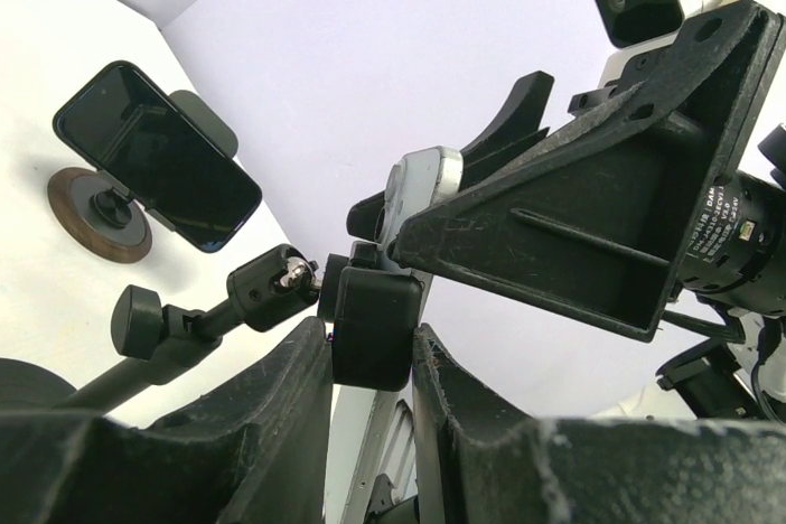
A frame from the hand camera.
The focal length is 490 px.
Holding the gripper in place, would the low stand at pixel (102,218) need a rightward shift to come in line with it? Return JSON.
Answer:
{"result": true}
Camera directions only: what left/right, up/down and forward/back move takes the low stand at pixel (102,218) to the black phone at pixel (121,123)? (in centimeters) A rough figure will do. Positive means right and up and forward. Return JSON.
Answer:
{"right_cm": 4, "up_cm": 6, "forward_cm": -5}
